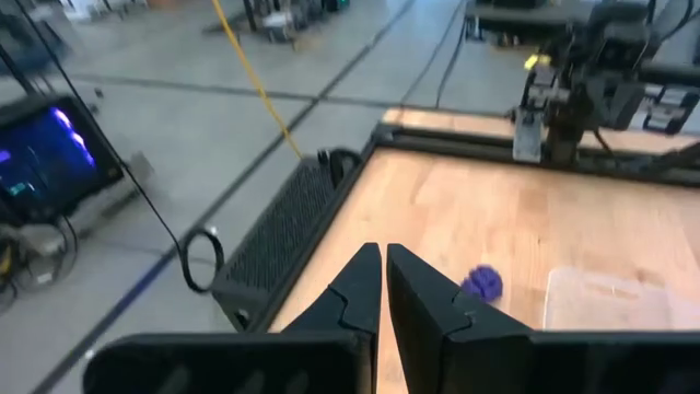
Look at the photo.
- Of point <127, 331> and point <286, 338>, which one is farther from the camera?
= point <127, 331>
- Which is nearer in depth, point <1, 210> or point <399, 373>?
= point <399, 373>
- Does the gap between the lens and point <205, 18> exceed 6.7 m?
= No.
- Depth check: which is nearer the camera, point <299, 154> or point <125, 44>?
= point <299, 154>
